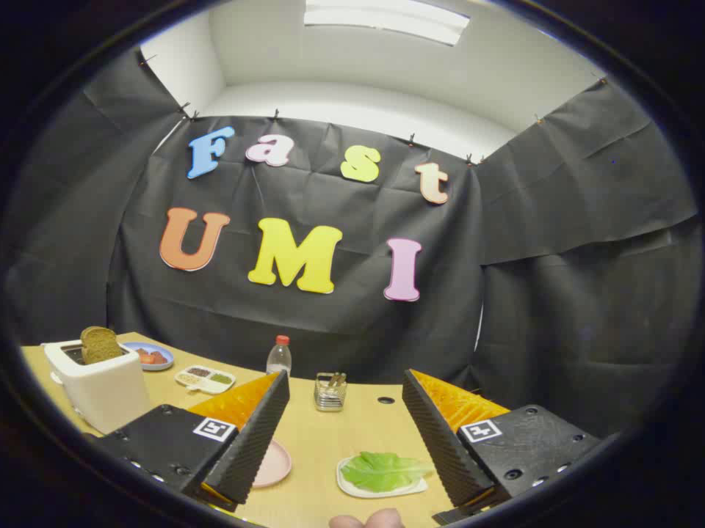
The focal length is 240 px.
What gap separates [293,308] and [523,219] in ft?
3.555

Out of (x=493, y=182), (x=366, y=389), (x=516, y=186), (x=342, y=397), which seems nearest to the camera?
(x=342, y=397)

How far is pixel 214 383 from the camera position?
0.505 metres

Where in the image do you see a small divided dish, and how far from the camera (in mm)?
(205, 378), 517 mm

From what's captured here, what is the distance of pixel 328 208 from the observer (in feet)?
3.383

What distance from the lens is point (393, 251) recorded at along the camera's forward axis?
1.033 meters

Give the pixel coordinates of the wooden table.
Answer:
(321, 433)

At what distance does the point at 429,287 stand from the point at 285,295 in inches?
24.93

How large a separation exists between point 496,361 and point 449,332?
0.283 meters

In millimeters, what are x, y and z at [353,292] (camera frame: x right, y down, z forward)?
(4, 139, 983)

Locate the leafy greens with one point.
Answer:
(385, 469)

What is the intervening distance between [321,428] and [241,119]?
65.11 inches

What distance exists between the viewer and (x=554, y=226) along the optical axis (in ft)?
2.105

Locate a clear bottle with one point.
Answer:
[279, 357]

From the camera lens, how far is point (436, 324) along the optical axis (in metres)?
0.989

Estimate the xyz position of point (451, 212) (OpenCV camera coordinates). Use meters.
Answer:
(0.493, -0.300, 1.088)

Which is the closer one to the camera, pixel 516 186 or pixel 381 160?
pixel 516 186

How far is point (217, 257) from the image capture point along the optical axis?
0.896 m

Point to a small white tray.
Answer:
(357, 490)

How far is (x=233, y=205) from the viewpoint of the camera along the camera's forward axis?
95.3 centimetres

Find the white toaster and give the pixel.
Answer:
(98, 389)

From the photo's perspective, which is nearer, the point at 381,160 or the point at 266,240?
the point at 266,240

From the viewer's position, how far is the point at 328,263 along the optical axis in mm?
991
